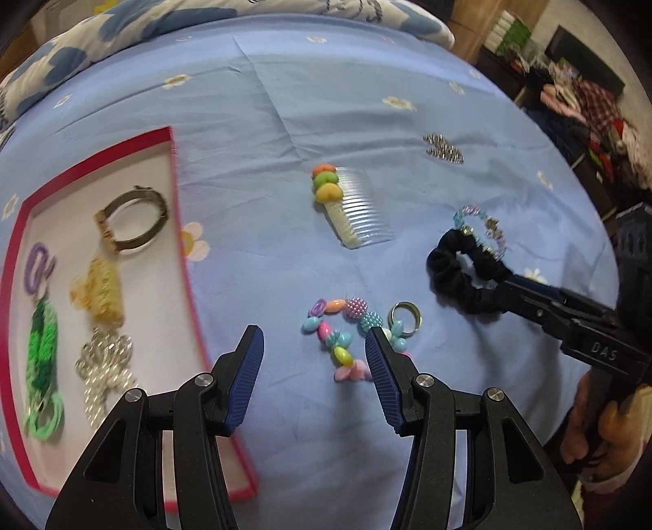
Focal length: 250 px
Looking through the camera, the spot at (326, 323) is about 15 cm away.
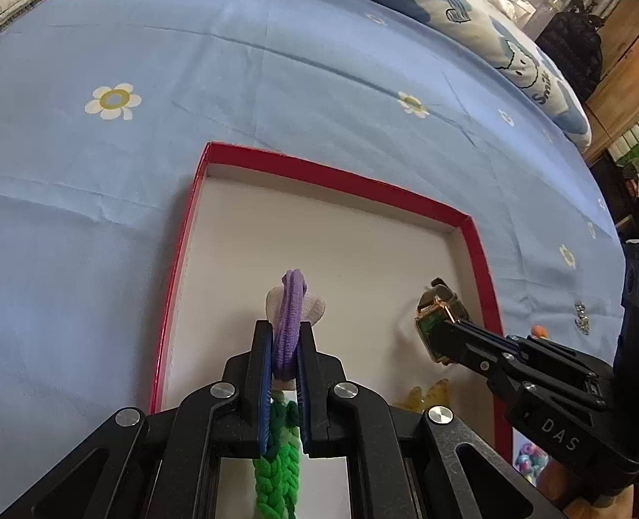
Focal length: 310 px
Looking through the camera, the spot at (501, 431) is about 16 cm away.
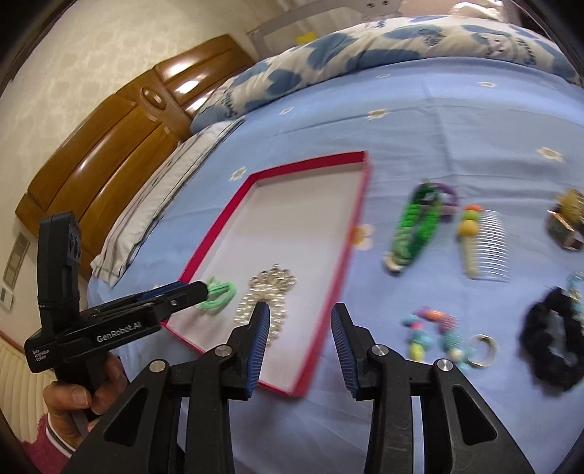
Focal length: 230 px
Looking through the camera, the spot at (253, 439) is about 14 cm away.
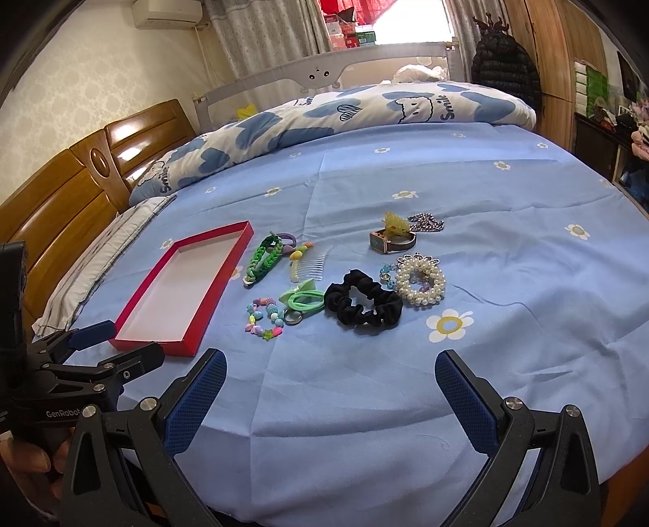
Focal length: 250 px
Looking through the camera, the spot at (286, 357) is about 24 cm away.
